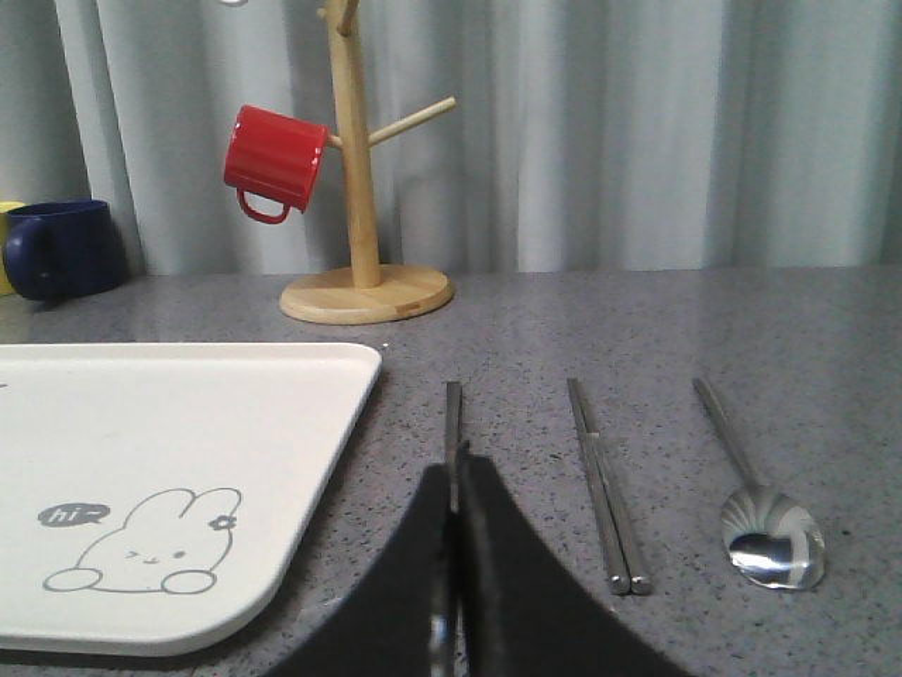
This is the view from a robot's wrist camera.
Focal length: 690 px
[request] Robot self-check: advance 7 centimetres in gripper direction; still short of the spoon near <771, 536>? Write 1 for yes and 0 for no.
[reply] 1
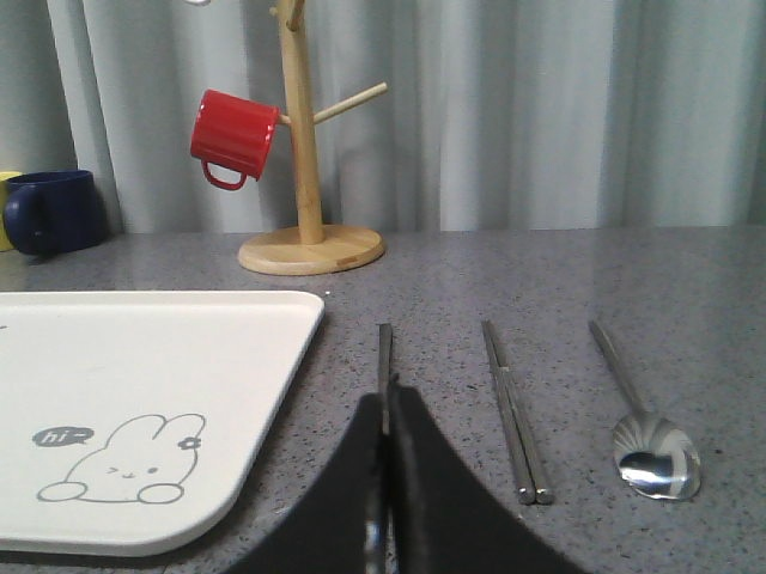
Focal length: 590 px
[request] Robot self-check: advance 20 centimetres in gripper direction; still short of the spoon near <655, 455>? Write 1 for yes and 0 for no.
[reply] 0
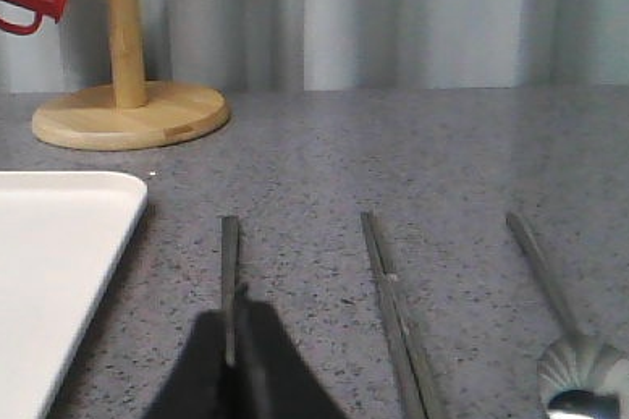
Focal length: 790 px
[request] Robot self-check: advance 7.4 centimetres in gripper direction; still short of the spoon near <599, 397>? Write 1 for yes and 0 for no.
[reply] 1
